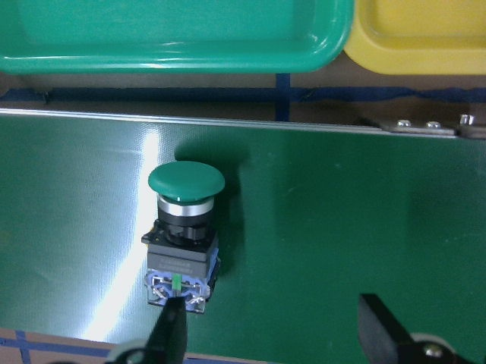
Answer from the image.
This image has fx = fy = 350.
<question>Would you say the end effector should go up or down, in its camera view, to point directly at the green cap at (181, 181)?</question>
<answer>up</answer>
<question>Please report the distance between the fingertips and the green tray at (55, 36). (Unit: cm)</question>
<answer>approximately 23.8 cm</answer>
<question>Along the gripper's forward direction, how far do the fingertips have left to the green cap at (181, 181) in cm?</question>
<answer>approximately 1.8 cm</answer>
<question>Left of the end effector or right of it, where's the green cap at (181, 181)?</question>
<answer>left</answer>
